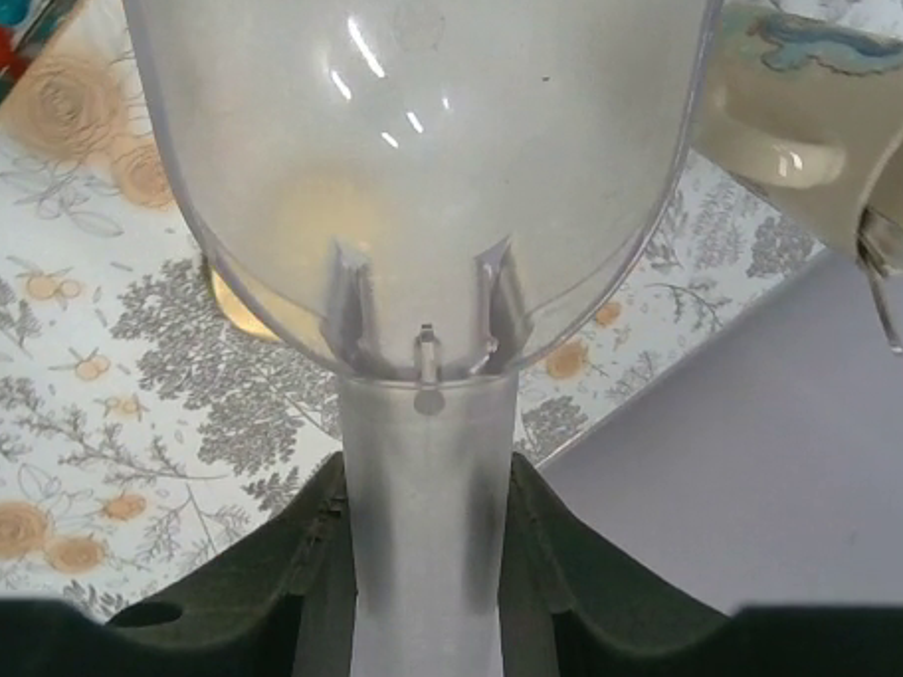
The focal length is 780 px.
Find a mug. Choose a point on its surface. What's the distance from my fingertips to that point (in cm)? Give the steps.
Where the fingertips would meet: at (431, 469), depth ≈ 14.9 cm
Mug: at (844, 123), depth ≈ 31.1 cm
Ahead = object depth - fingertip depth = 31.1 - 14.9 = 16.2 cm
Right of the fingertips ≈ 16.5 cm
Down from the fingertips ≈ -11.8 cm
Distance = √(ahead² + right² + down²) = √(16.2² + 16.5² + (-11.8)²) = 26.0 cm
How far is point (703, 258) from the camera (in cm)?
50.2
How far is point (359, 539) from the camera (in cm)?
11.8
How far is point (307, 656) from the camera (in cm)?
7.5
